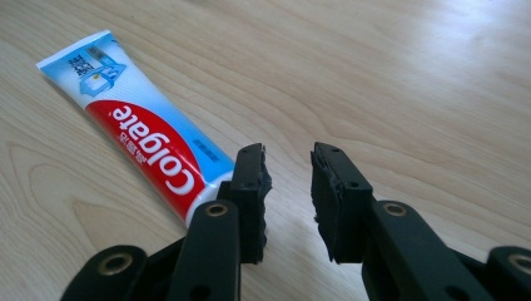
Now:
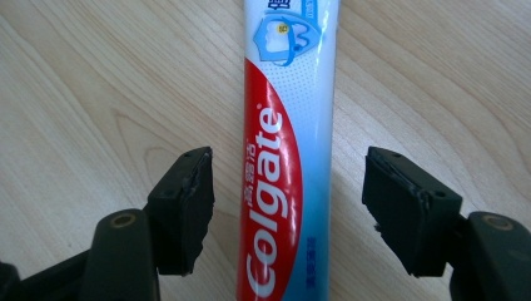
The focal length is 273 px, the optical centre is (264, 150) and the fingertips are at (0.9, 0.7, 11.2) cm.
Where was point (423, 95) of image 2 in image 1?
[249, 96]
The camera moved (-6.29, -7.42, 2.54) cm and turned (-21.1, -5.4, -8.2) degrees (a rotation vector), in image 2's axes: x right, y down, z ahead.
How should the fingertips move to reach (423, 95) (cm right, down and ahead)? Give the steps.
Same point in image 1: (249, 96)
Lens distortion: small
Without the rotation = (249, 96) rotated by (21.1, 5.4, 8.2) degrees = (292, -22)
Parallax in x = 292 − 423 = -131 px
Pixels from centre = 292 − 264 = 28 px
Depth = (focal length × move right − pixels from centre × move ahead) / parallax = (273 × (-6.29) − 28 × 2.54) / (-131) = (-1717.17 − 71.12) / (-131) = -1788.29 / (-131) = 13.7 cm
Right of the camera = (x − centre x) × depth / focal length = (423 − 264) × 13.7 / 273 = 8.0 cm
Down from the camera = (y − centre y) × depth / focal length = (95 − 150) × 13.7 / 273 = -2.8 cm
From the fingertips = (right, down, depth) − fingertips = (8.0, -2.8, 13.7) − (0.9, 0.7, 11.2) = (7.1, -3.5, 2.5) cm
Between the fingers? no
